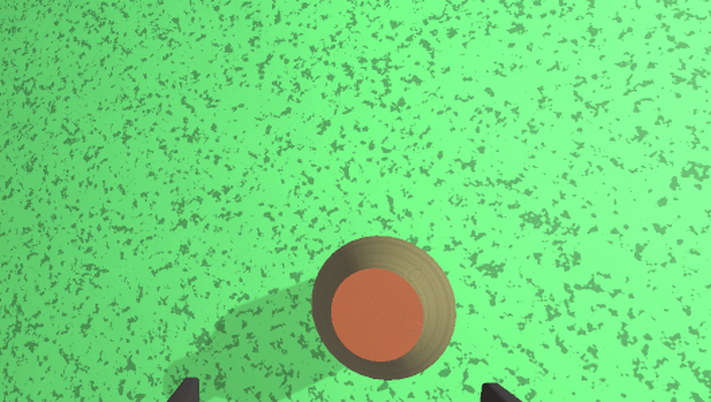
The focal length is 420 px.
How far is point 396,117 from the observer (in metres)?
0.370

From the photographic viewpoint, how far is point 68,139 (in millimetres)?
392

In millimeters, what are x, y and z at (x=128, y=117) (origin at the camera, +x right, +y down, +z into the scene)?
(-237, -87, 391)

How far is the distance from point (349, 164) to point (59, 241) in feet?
0.983

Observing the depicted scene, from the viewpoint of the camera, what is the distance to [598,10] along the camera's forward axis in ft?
1.232

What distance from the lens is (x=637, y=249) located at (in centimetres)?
33.9

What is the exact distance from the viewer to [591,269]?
0.339 m

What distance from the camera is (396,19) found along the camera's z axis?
38.8cm

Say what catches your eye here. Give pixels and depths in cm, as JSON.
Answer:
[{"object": "bottle", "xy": [384, 308], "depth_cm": 14.4}]

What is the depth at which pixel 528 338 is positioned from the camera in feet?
1.089

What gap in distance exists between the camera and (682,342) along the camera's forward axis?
32.7cm

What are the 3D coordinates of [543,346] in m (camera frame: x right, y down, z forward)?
(0.126, 0.102, 0.331)
